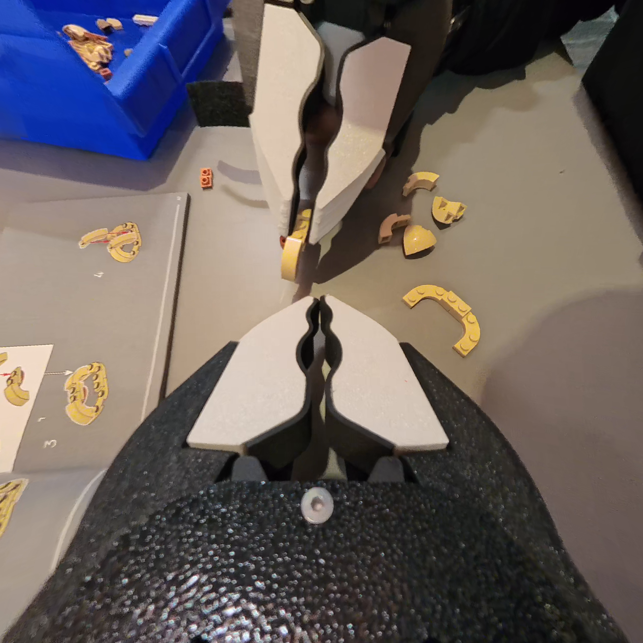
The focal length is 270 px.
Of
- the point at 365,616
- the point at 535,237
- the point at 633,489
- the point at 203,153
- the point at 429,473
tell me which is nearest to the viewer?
the point at 365,616

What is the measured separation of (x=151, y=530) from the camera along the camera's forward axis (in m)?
0.046

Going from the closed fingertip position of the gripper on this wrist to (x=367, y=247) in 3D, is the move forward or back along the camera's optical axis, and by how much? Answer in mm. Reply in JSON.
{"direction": "forward", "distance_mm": 40}

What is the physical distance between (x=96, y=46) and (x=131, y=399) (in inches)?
13.08

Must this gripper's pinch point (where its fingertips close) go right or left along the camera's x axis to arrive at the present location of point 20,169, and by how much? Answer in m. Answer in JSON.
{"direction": "left", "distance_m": 0.237}

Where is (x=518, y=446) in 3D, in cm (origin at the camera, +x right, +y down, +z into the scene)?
(10.1, 6.4, 13.9)

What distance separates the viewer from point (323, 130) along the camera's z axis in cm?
17.5

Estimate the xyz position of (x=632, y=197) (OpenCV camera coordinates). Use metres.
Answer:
(0.222, -0.088, 0.192)

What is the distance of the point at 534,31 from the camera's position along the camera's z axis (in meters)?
0.223

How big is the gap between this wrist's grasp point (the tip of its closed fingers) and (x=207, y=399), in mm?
82

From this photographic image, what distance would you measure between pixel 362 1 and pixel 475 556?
0.187 m

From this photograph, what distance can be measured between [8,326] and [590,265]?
1.199 ft

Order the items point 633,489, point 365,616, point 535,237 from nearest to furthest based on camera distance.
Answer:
point 365,616 → point 633,489 → point 535,237

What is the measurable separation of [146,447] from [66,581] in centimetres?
2.3

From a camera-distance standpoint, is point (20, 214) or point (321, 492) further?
point (20, 214)

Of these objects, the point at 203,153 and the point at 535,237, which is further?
the point at 203,153

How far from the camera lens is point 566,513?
128mm

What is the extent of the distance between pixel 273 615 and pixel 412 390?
0.056 metres

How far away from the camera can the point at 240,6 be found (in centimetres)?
11.4

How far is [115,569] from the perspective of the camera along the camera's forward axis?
0.041 m

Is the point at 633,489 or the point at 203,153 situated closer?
the point at 633,489

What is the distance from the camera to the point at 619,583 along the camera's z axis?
11.8cm

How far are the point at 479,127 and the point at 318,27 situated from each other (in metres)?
0.160

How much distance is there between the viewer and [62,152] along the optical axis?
0.719 feet

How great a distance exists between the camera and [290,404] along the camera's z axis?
73mm

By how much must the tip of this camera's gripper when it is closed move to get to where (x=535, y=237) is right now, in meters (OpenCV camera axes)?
(0.146, -0.046, 0.040)

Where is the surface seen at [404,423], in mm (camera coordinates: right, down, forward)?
(21, 26, 68)
